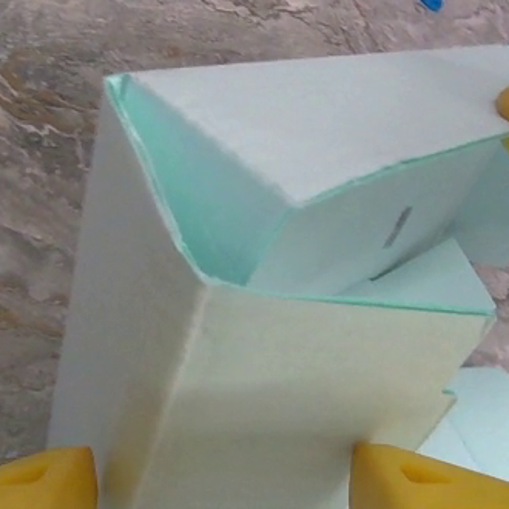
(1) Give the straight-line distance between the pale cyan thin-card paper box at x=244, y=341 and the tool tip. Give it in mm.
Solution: 33 millimetres
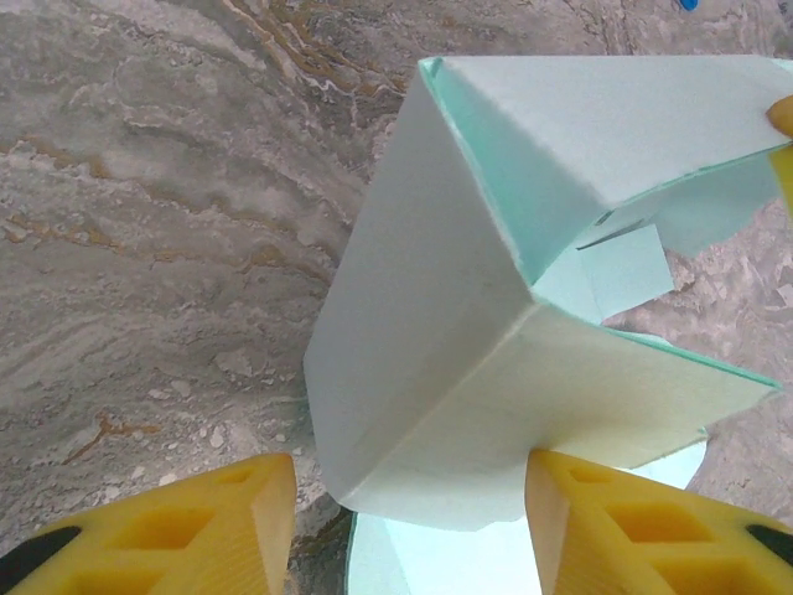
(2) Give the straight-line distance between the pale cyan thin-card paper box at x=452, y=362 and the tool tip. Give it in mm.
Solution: 31 millimetres
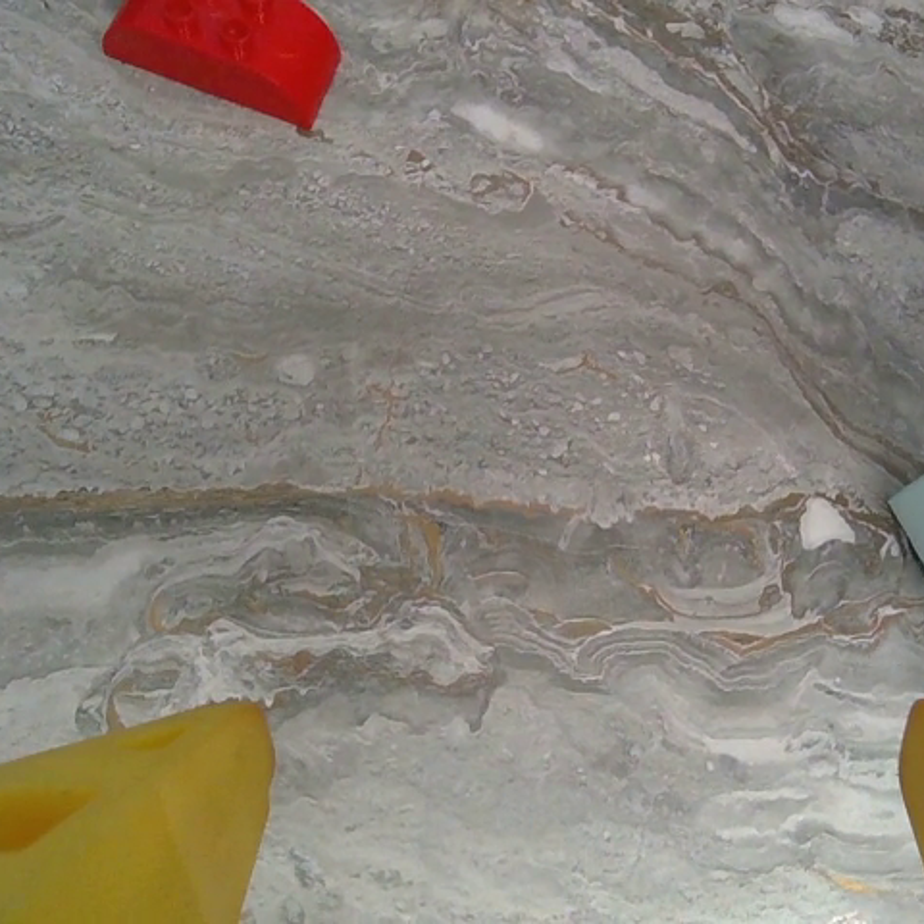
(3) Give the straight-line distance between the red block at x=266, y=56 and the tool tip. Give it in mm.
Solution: 229 millimetres
